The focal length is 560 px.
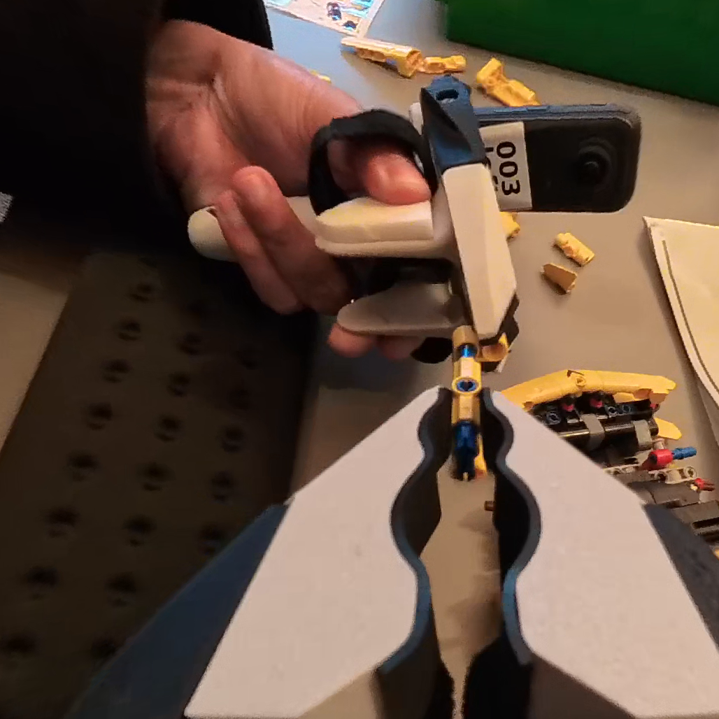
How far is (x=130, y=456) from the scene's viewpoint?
0.230 m

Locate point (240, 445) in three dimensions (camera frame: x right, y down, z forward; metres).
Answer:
(-0.044, 0.038, 0.240)

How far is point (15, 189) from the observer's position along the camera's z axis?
32.9 cm

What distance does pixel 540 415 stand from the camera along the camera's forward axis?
0.253m

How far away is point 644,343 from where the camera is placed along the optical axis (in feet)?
1.032

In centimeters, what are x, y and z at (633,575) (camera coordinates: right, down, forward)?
(4.0, 3.1, 7.1)

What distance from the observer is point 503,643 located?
0.205 meters

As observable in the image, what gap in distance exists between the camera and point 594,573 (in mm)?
72

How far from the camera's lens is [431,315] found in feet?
0.663

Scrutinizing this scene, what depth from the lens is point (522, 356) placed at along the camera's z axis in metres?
0.303

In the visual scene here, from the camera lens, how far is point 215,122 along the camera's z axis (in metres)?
0.268

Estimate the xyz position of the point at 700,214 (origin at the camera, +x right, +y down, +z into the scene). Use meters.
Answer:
(0.251, -0.104, 0.390)
